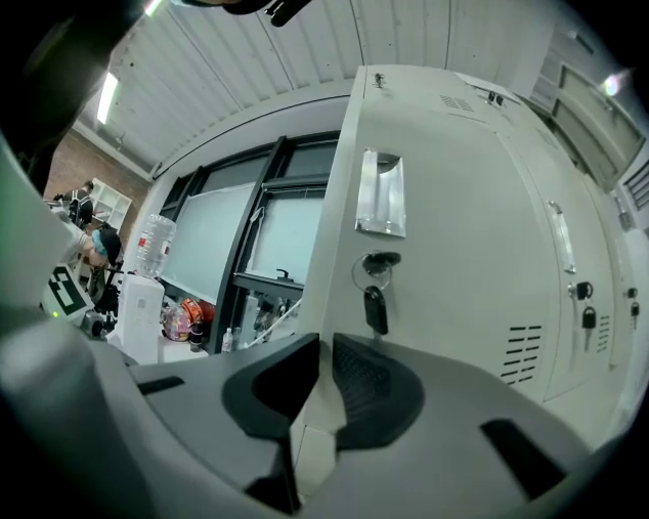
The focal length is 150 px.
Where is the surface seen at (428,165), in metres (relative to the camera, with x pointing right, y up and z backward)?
(0.131, 0.118, -0.154)

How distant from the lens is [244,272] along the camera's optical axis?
3.656 ft

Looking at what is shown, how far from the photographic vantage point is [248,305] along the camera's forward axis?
1143mm

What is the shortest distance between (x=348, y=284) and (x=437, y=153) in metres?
0.212

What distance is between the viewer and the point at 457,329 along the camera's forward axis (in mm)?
105

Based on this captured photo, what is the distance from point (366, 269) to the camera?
14.2cm

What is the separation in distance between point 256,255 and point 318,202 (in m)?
0.636

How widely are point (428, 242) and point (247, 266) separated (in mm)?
1235

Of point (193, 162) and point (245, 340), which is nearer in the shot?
point (245, 340)

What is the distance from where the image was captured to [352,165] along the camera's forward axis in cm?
18.2

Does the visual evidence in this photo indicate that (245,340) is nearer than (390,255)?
No

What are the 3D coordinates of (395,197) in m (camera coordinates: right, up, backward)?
(0.078, 0.069, -0.154)

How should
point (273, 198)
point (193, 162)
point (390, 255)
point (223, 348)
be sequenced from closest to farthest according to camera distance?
point (390, 255) → point (223, 348) → point (273, 198) → point (193, 162)

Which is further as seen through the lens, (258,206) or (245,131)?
(245,131)

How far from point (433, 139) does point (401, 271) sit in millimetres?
208

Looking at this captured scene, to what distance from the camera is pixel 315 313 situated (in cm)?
14.3

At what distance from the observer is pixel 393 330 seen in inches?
5.05

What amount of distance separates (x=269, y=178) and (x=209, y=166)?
5.550 feet

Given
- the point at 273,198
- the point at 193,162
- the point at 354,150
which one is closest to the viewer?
the point at 354,150

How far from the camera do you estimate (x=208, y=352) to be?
92.0 cm

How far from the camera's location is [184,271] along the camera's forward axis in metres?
1.403

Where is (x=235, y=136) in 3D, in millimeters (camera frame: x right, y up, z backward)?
(-1106, 1527, -1454)

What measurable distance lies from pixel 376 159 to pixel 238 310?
4.319 feet
